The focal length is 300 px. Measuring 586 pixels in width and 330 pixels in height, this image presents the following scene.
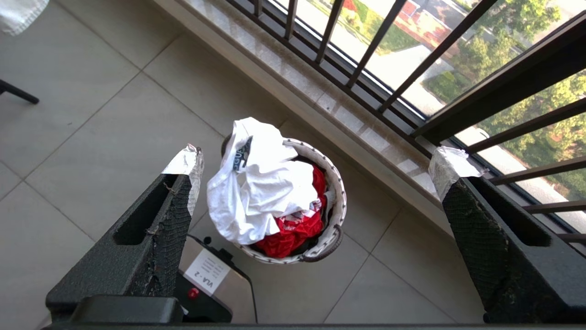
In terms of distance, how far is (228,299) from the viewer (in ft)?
2.773

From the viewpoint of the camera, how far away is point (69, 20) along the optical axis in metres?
1.059

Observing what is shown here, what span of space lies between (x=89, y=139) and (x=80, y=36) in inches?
15.04

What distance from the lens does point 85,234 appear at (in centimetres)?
96.6

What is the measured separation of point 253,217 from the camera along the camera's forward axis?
0.762 m

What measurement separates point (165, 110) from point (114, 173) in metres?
0.275

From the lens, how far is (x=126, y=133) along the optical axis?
1.023m

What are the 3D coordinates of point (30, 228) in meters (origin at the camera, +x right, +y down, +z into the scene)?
(-0.846, 0.192, 0.954)

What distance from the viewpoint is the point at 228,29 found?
0.850 metres

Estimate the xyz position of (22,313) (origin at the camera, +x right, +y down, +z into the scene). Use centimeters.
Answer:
(-83.7, 44.8, 92.4)

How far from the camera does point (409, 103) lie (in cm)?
77.6

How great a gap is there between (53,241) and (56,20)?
0.778 metres

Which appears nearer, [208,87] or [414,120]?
[414,120]

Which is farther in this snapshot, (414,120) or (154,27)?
(154,27)

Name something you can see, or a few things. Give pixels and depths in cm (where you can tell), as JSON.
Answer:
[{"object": "laundry basket", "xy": [337, 193]}, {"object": "red garment", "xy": [289, 229], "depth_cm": 77.4}, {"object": "white garment", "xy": [256, 183]}]

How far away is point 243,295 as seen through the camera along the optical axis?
85.0cm

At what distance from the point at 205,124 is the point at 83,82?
45.0cm
